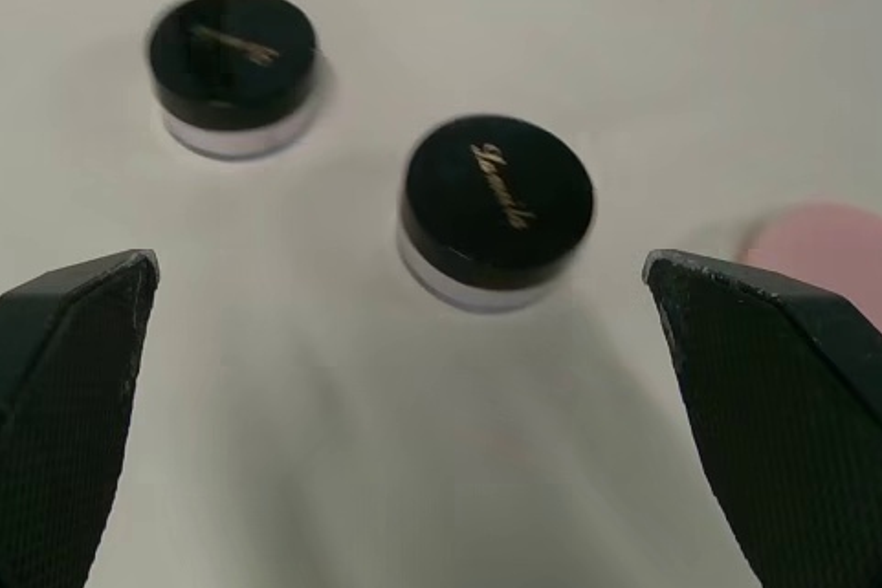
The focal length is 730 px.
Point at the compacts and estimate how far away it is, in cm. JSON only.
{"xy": [492, 204], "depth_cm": 19.5}
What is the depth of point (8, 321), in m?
0.071
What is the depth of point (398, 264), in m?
0.212
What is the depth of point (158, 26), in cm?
23.3
